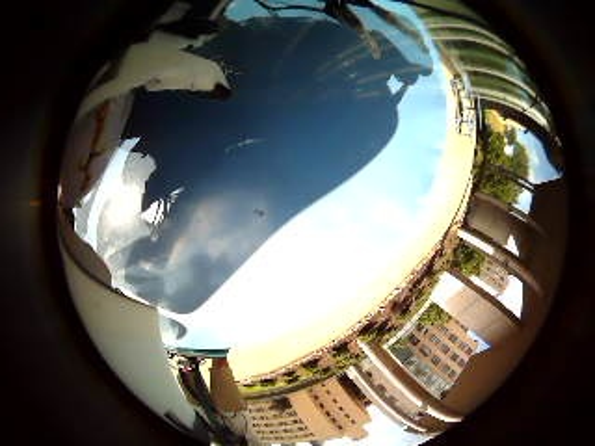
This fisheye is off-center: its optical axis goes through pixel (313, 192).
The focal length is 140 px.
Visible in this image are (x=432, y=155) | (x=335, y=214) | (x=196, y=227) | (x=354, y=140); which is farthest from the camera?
(x=432, y=155)

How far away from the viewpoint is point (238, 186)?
0.10 meters

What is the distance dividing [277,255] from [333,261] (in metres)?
0.09

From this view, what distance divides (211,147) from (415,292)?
646.7cm

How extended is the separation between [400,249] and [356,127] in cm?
30.2

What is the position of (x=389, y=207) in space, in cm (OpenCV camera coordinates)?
(12.3, 0.2, 20.5)

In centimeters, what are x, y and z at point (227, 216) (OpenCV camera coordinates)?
(-7.1, 0.9, 10.7)

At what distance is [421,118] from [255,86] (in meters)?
0.25

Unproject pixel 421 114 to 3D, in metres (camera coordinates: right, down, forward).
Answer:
(0.180, -0.151, 0.165)

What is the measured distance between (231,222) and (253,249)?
3.7 centimetres

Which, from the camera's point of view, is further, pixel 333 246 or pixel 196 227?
pixel 333 246

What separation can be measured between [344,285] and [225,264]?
209 mm

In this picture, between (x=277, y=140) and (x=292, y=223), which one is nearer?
(x=277, y=140)

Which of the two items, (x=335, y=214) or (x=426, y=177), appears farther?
(x=426, y=177)

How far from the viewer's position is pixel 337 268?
204mm

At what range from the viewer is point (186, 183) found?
0.270 ft

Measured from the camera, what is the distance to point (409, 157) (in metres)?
0.19

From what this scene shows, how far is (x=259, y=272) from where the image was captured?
14.3 cm

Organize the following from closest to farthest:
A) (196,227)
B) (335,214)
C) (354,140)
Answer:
1. (196,227)
2. (354,140)
3. (335,214)

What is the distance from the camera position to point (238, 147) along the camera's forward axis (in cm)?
9.2

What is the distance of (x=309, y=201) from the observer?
0.14 m

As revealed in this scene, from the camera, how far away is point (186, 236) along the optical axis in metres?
0.10

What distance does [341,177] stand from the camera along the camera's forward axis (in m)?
0.14
